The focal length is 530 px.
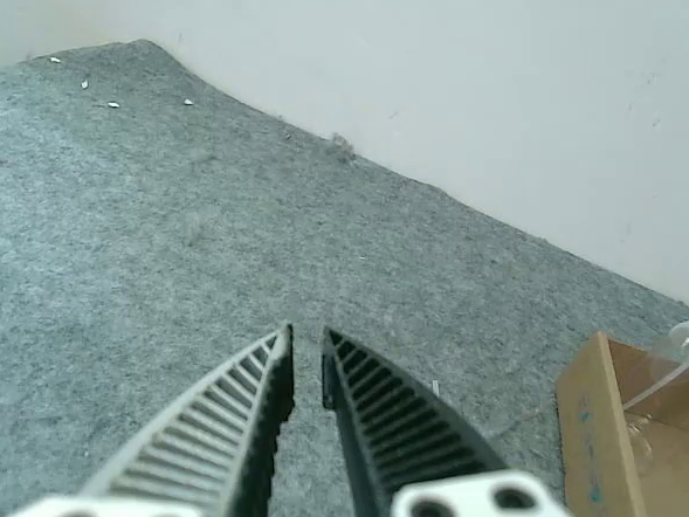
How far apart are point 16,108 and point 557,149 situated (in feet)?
1.48

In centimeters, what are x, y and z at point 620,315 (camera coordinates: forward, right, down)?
(42.2, 22.2, 4.6)

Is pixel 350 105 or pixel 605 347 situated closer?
pixel 605 347

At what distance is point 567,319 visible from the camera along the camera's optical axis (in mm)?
399

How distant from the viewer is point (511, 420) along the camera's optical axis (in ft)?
1.02

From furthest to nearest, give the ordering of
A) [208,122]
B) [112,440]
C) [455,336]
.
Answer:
[208,122]
[455,336]
[112,440]

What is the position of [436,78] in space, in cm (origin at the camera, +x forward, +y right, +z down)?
(45.2, 7.9, -15.4)

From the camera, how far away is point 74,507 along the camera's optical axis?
2.83 inches

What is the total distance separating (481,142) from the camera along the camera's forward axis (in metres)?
0.47

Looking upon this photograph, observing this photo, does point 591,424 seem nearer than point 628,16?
Yes

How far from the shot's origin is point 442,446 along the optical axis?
8.9 cm

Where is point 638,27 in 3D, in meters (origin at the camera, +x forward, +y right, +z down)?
(0.375, 0.210, -0.166)

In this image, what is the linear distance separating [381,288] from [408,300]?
2.1 centimetres

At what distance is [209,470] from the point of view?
86 mm

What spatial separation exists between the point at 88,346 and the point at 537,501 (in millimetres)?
263

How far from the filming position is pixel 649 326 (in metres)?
0.42

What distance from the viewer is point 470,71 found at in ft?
1.44

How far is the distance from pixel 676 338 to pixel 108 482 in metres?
0.27

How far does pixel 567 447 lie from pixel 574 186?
0.24 meters

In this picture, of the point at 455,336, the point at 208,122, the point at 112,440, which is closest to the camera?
the point at 112,440

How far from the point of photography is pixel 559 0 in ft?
1.27

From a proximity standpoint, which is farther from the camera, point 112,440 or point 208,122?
point 208,122

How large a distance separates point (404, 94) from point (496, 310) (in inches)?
8.36
